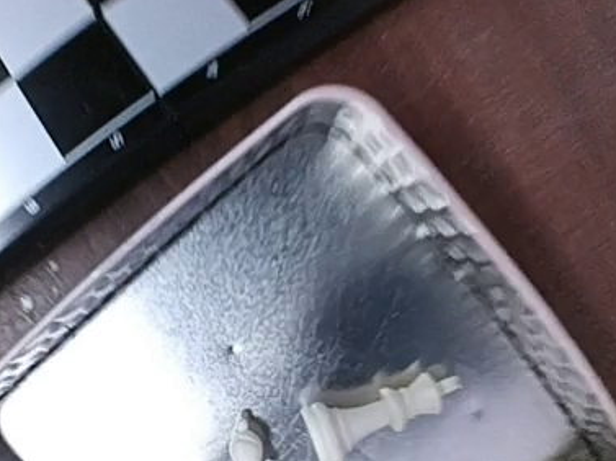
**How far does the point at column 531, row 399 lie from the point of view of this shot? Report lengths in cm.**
16.5cm

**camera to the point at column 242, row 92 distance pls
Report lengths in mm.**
151mm

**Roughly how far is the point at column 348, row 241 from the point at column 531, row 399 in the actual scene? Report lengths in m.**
0.080m

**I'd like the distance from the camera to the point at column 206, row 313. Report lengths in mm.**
160mm

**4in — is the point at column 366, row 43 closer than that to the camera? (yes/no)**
no

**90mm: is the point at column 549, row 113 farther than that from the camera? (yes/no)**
yes

